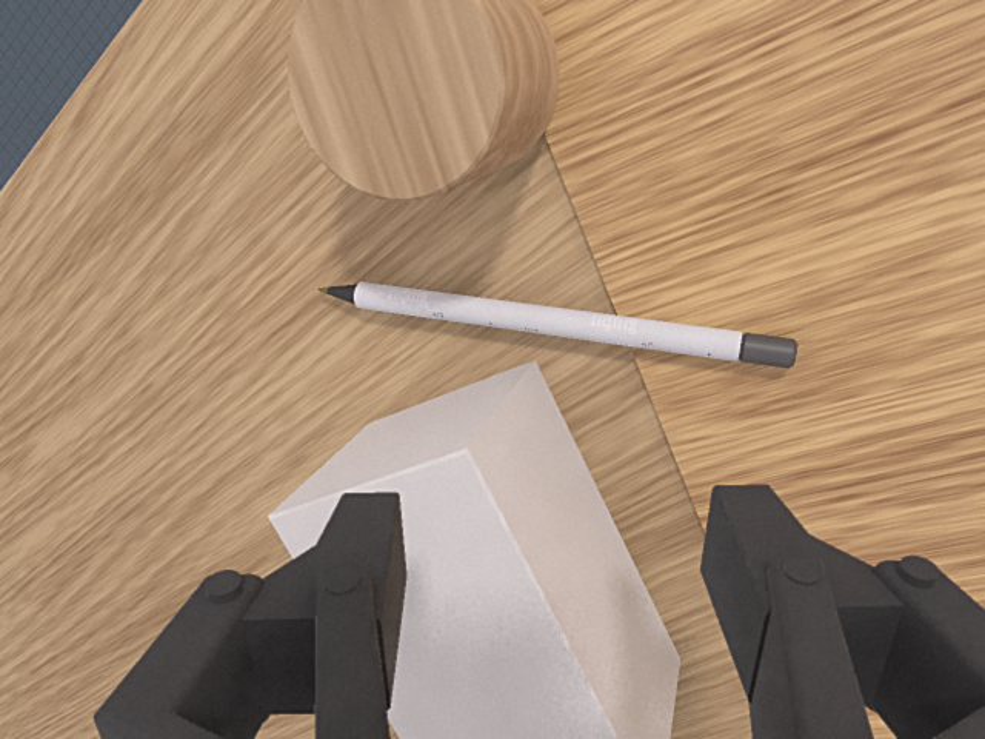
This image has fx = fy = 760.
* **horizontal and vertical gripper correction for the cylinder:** 24 millimetres to the left / 58 millimetres up
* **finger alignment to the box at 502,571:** 7 millimetres to the left / 45 millimetres down
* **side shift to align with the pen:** 13 millimetres to the right
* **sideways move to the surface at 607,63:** 19 millimetres to the right
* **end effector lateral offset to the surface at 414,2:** 24 millimetres to the left
